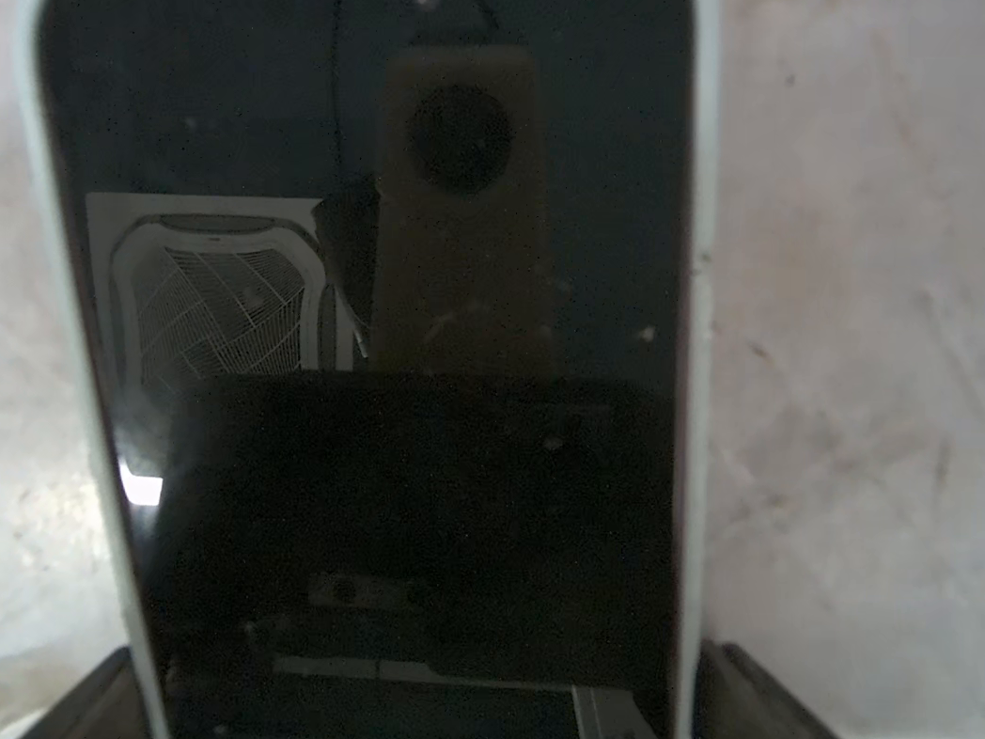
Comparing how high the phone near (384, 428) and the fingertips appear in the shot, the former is higher.
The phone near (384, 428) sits 1.6 in from the gripper's fingertips.
